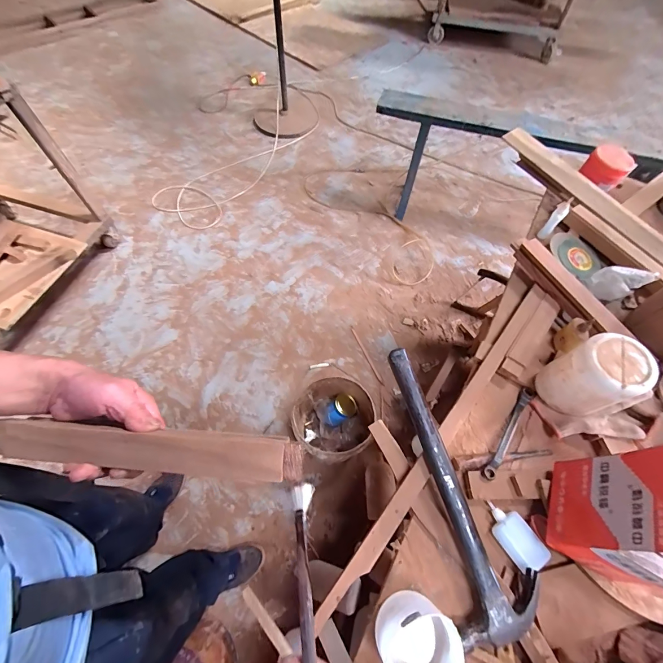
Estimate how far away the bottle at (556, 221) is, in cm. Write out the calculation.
Endpoints: (571, 197), (540, 240)
True span ≈ 12.1 cm
Span in pixels = √((571 − 540)² + (240 − 197)²) = 53 px
Focal length ≈ 340 px
Depth = focal length × true span / span in pixels = 340 × 12.1 / 53 = 77.6 cm
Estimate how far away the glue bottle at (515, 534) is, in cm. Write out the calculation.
Endpoints: (488, 502), (542, 568)
True span ≈ 12.8 cm
Span in pixels = √((542 − 488)² + (568 − 502)²) = 85 px
Depth = focal length × true span / span in pixels = 340 × 12.8 / 85 = 51.2 cm
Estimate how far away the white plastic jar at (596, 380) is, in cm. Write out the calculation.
Endpoints: (545, 404), (649, 352)
True span ≈ 18.8 cm
Span in pixels = √((649 − 545)² + (404 − 352)²) = 116 px
Depth = focal length × true span / span in pixels = 340 × 18.8 / 116 = 55.1 cm
